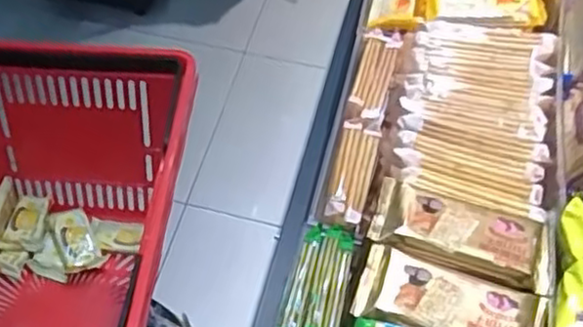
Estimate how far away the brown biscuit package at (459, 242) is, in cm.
53.7
